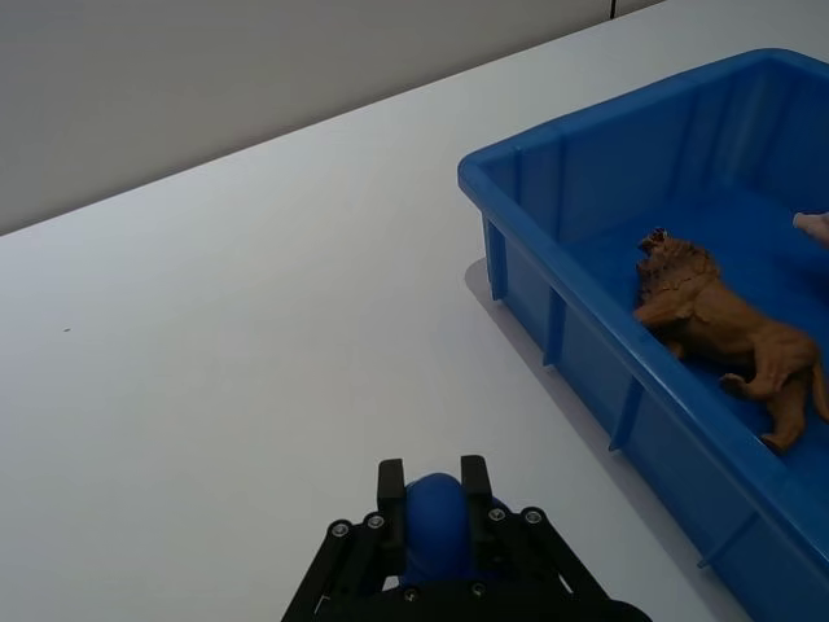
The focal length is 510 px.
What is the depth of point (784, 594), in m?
0.134
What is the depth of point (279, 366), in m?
0.242
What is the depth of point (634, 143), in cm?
24.3
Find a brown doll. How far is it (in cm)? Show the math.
Location: (687, 307)
Edges: (640, 245), (805, 408)
Size in the image = √((805 - 640)² + (408 - 245)²) = 232 px
Actual size ≈ 9.1 cm
Distance from the camera = focal length · actual size / size in the image = 510 · 9.1 / 232 = 20.0 cm
